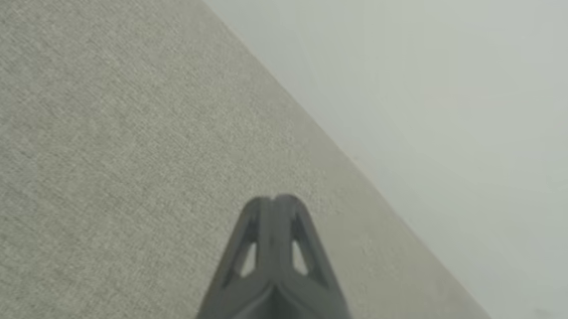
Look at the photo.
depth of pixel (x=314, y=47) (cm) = 63.9
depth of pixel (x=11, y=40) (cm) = 23.4
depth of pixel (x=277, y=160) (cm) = 36.9
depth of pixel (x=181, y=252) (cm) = 24.6
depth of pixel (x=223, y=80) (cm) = 37.7
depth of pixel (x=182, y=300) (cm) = 23.3
